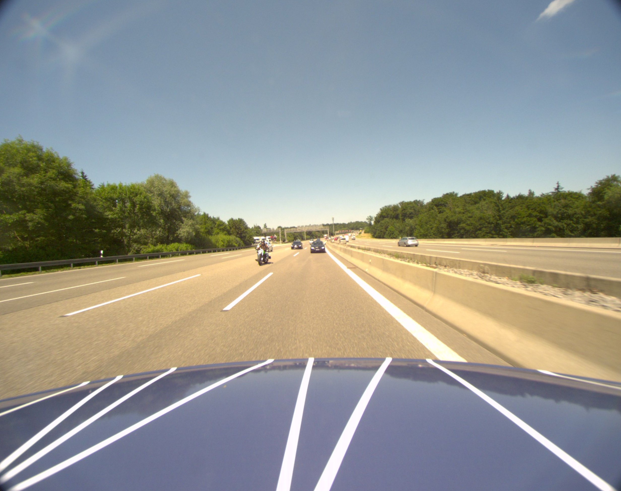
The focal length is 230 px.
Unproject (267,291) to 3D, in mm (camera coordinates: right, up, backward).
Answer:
(-1420, -1523, -7665)

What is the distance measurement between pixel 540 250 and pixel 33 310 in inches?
1141

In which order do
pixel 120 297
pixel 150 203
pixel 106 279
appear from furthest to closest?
pixel 150 203, pixel 106 279, pixel 120 297

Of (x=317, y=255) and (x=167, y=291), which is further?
(x=317, y=255)

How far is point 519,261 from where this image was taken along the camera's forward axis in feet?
41.2

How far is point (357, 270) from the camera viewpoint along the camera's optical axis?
11.7 metres

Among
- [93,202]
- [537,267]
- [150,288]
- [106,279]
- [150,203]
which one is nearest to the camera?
[150,288]

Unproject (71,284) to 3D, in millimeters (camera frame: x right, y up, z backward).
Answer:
(-10917, -1788, -10531)

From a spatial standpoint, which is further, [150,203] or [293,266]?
[150,203]

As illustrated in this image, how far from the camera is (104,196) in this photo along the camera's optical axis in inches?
1051

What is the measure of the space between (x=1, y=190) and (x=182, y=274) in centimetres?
1914

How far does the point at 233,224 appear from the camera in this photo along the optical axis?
77.6 meters

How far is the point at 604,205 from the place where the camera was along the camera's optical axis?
65592mm

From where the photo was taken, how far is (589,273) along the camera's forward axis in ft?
28.3

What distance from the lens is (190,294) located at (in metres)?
7.49

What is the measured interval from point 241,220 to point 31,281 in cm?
6777

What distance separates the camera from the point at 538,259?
12.9m

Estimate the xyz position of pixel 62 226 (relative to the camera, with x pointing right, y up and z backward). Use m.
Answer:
(-23.67, 1.80, -22.00)

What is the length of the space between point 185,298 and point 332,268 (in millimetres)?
7540

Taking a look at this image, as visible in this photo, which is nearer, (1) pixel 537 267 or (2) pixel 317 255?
(1) pixel 537 267

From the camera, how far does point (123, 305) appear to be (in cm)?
643

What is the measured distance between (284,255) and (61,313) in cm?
1967

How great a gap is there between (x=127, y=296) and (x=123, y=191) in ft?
90.9
